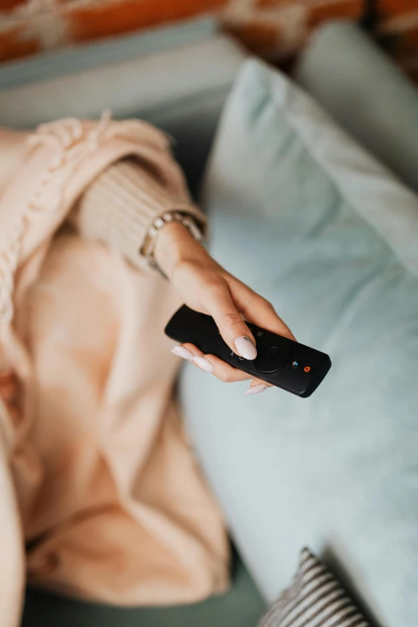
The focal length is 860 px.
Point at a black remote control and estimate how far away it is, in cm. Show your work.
Pixel: (269, 358)
Opposite edges: (168, 323), (323, 377)
Apparent span = √((323 - 168)² + (377 - 323)²) = 164 px
Actual span ≈ 13.5 cm
Depth = focal length × actual span / apparent span = 860 × 13.5 / 164 = 70.8 cm
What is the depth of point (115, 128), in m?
0.979
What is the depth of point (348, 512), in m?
0.790
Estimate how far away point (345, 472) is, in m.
0.798
